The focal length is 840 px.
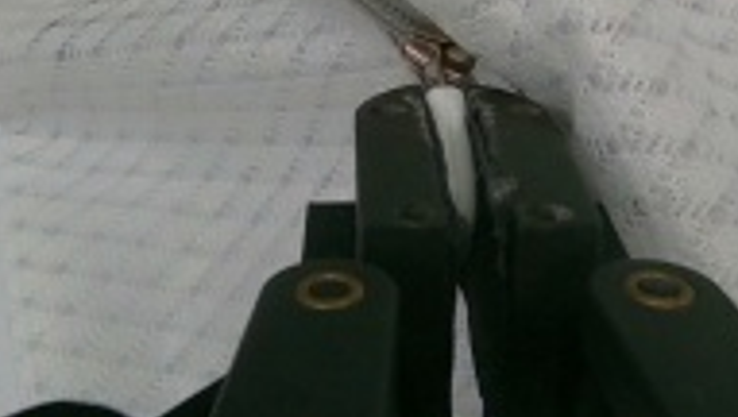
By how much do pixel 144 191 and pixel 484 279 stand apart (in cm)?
8.5

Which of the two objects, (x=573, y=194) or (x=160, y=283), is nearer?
(x=573, y=194)

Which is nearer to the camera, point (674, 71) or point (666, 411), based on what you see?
point (666, 411)

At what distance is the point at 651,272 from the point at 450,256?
0.68 inches

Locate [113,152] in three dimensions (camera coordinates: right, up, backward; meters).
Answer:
(-0.046, 0.010, -0.153)

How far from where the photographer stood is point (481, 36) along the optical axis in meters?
0.095

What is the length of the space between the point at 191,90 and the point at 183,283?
0.109 ft

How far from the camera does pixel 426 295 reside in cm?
7.6

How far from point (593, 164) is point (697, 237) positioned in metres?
0.014

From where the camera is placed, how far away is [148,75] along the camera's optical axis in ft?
0.487

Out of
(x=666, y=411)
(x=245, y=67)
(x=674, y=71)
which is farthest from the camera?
(x=245, y=67)

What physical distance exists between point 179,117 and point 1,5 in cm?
4.9

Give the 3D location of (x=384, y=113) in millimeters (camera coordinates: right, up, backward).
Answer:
(2, 10, -91)

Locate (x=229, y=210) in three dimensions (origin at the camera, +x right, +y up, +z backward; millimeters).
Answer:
(-23, 0, -142)

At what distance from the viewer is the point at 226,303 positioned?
13.8 cm

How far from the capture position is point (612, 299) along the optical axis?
0.069 m

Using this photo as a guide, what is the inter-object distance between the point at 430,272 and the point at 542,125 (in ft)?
0.074

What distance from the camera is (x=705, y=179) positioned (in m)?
0.093

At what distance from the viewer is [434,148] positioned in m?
0.086

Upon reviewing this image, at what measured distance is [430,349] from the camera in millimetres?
77

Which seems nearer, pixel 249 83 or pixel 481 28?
pixel 481 28

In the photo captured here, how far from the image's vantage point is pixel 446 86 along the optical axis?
9.7 centimetres

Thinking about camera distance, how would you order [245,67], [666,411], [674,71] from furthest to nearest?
[245,67], [674,71], [666,411]
